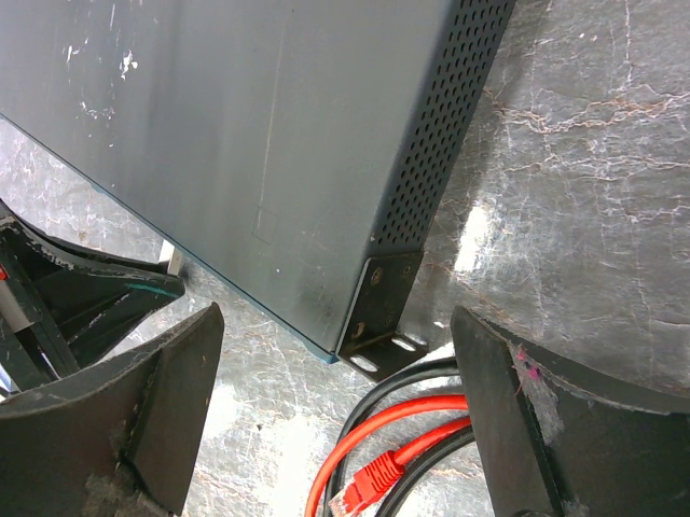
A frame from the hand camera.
Question: Which has the lower depth value, the table at (582, 162) or the point at (183, 180)? Reply in plain English.
Answer: It looks like the table at (582, 162) is nearer.

Question: If I'm looking through this camera, how far away is the plug at (367, 481) in cm? No need to be exact. Reply in plain English.
Answer: The depth is 19cm.

Question: Which is nearer in depth, the point at (553, 50) or the point at (230, 47)? Reply in plain English.
Answer: The point at (553, 50), I think.

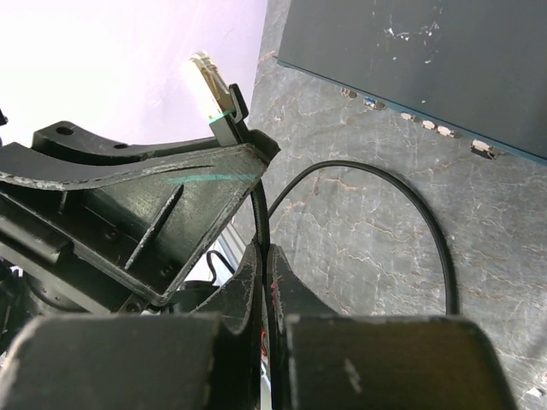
Question: Which has the lower depth value, the point at (34, 294) or the point at (119, 14)? Reply in plain English.
Answer: It looks like the point at (34, 294) is nearer.

Question: If I'm looking through this camera, how far away is the point at (385, 249) in cm? No need to be exact. Reply in plain English.
Answer: The depth is 29cm.

Question: Which is nearer in depth, the point at (262, 153) or the point at (439, 266)? Reply in plain English.
Answer: The point at (262, 153), I think.

